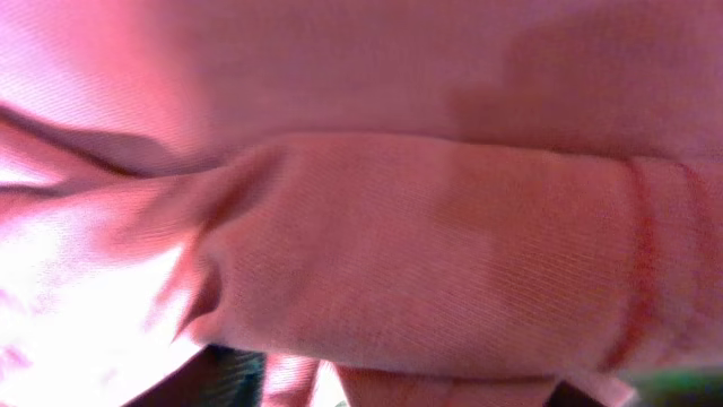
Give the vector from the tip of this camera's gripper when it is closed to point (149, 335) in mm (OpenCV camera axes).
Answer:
(-57, 2, 5)

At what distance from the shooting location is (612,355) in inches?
2.60

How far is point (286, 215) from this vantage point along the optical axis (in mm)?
72

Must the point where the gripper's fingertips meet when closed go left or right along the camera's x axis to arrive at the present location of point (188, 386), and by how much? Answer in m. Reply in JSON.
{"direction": "left", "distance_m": 0.028}

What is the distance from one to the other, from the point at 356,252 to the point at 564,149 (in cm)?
4.3

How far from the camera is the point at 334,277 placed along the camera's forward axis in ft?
0.226

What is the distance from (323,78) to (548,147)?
0.144 ft

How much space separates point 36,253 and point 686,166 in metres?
0.145

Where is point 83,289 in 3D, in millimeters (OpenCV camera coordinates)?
(-74, 24, 97)

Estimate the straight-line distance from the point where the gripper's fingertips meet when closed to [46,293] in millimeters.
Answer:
87

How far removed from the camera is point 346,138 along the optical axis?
0.073m

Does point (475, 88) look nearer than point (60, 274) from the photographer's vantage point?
Yes

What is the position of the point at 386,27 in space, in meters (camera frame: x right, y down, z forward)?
(0.005, -0.029, 0.061)

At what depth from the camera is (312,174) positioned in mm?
72

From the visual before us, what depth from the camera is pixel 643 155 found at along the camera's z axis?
0.215 feet

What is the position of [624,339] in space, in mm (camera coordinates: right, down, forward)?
(48, 25, 65)

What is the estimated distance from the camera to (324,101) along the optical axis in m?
0.071

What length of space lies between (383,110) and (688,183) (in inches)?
2.15

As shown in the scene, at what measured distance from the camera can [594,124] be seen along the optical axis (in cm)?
6.5

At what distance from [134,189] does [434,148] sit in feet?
0.227

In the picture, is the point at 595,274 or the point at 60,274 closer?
the point at 595,274

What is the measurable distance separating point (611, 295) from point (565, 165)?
0.078ft

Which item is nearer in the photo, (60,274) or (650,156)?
(650,156)

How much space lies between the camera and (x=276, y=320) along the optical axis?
71mm
